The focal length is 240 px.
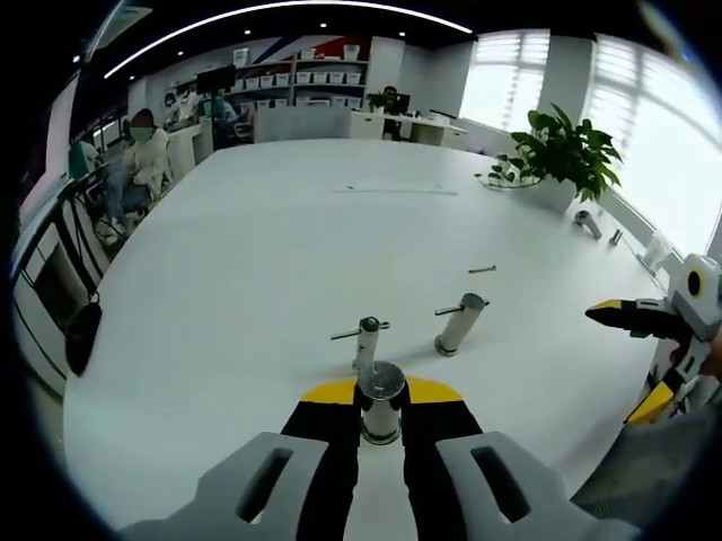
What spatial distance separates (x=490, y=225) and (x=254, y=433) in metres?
0.483

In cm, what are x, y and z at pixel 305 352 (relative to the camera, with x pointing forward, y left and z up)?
(19.6, 6.2, -6.7)

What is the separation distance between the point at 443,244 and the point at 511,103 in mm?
3329

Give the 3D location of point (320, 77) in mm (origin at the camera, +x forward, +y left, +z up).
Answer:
(3296, 1046, 3781)

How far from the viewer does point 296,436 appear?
0.209 feet

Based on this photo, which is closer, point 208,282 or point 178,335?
point 178,335

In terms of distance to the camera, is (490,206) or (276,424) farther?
(490,206)

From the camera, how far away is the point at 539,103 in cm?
168.6

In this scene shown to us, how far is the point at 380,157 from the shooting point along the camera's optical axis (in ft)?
2.290

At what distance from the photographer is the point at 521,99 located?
6.499ft

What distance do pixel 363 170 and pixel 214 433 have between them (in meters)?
0.598

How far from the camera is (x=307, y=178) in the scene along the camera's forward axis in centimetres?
49.5

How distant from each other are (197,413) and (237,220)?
0.306 m

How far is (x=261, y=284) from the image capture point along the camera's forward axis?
9.72 inches

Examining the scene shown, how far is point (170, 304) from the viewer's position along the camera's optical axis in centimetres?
20.2

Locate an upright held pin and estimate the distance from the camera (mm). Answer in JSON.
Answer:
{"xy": [380, 384], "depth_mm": 91}

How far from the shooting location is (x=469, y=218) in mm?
438

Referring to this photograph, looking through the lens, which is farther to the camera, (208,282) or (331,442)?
(208,282)
